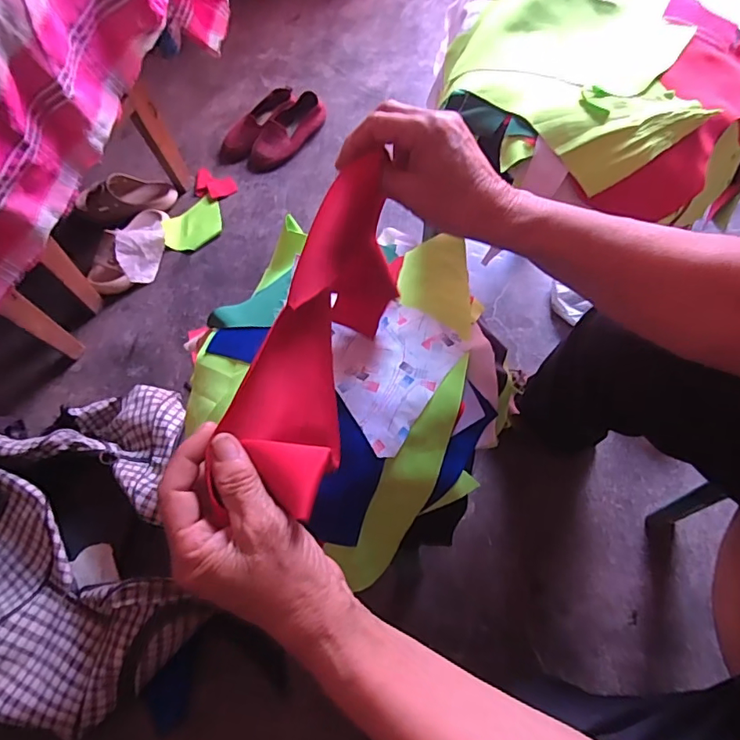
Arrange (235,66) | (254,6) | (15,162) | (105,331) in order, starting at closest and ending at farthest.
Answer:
(15,162)
(105,331)
(235,66)
(254,6)

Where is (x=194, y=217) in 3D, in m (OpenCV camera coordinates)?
(-0.372, -0.323, 1.070)

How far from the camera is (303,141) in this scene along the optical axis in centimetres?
115.3

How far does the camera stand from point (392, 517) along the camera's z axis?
1.587 feet

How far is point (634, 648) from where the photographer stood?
653 mm

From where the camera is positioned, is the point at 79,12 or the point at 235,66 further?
the point at 235,66

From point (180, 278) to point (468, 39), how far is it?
2.245 feet

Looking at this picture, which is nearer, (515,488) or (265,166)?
(515,488)

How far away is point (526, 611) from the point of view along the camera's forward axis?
2.229 ft

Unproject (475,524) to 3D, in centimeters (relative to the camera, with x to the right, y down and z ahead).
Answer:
(15.4, 22.5, 73.4)

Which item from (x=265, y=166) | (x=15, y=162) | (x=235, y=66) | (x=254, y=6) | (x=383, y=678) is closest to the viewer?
(x=383, y=678)

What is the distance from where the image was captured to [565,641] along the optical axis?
661 millimetres

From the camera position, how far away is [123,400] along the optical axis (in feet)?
2.703

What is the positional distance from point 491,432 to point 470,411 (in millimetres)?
46

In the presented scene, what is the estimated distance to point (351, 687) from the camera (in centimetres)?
24.0

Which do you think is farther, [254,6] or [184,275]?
[254,6]

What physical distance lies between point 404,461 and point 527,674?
1.282 feet

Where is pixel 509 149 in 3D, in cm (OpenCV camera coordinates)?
(12.7, -20.1, 45.9)

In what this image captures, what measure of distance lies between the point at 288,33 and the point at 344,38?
15.7cm

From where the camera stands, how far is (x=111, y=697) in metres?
0.621

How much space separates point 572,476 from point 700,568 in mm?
195

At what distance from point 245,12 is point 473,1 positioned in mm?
1245

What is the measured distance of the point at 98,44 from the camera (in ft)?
2.310
